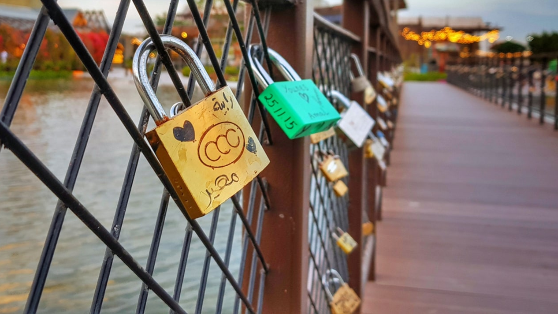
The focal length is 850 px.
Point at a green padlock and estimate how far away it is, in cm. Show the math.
Pixel: (292, 99)
Opposite edges: (251, 48), (322, 130)
Span in the image = √((322 − 251)² + (130 − 48)²) = 108 px
Real span ≈ 7.3 cm
Depth = focal length × real span ÷ span in the image = 850 × 7.3 ÷ 108 = 57.5 cm
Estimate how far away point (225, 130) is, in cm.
43.2
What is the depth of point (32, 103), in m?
0.574
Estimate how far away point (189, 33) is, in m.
0.541
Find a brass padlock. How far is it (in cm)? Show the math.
Pixel: (200, 137)
Opposite edges: (149, 38), (229, 197)
Span in the image = √((229 − 149)² + (197 − 38)²) = 178 px
Real span ≈ 8.7 cm
Depth = focal length × real span ÷ span in the image = 850 × 8.7 ÷ 178 = 41.5 cm
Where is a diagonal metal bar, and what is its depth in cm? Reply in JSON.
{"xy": [100, 79], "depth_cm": 38.2}
